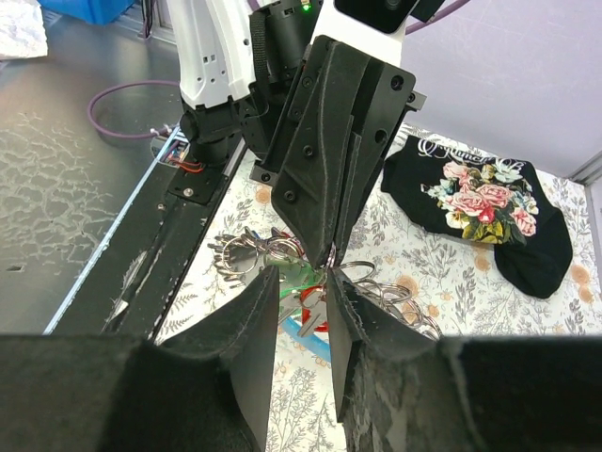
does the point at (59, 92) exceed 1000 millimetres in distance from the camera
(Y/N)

N

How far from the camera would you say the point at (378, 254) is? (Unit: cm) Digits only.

62.4

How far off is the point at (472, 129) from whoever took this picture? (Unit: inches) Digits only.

32.4

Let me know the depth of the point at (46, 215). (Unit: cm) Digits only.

54.9

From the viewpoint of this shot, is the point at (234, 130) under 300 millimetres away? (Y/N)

N

